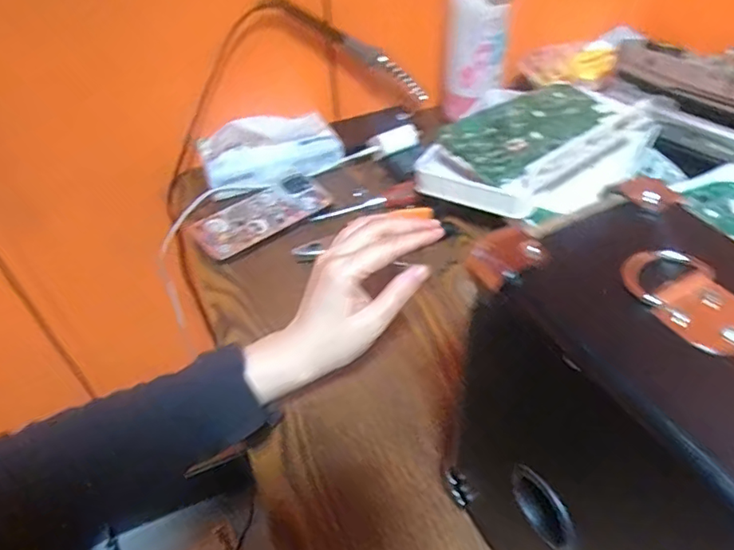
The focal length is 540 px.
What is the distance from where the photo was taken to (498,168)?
1.641ft

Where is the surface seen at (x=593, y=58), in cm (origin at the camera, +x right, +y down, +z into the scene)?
(28.8, -27.5, 68.8)

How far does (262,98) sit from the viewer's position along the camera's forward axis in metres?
0.660

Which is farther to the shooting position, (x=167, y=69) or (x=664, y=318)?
(x=167, y=69)

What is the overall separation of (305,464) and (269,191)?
319 millimetres

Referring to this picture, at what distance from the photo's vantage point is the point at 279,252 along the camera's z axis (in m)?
0.553

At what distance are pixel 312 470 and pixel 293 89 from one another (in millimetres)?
487

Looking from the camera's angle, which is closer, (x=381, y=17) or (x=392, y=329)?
(x=392, y=329)

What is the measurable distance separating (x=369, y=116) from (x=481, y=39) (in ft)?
0.530

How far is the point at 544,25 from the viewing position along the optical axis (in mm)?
726

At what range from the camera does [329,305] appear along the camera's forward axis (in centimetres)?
35.3

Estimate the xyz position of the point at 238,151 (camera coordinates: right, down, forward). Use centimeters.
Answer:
(-14.0, -13.5, 58.9)

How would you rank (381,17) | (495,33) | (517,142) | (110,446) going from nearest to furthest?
(110,446), (517,142), (495,33), (381,17)

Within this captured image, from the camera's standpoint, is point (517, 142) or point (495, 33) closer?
point (517, 142)

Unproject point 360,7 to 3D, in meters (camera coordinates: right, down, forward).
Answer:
(-0.008, -0.307, 0.622)

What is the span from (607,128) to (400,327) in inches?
10.52

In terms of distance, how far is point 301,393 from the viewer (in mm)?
420

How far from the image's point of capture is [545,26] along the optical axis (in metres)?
0.727

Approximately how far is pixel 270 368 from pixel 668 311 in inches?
9.57

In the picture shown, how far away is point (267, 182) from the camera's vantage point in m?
0.604

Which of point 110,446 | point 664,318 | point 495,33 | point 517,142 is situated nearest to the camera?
point 664,318

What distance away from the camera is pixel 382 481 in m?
0.374

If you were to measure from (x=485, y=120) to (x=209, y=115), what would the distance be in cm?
30.4
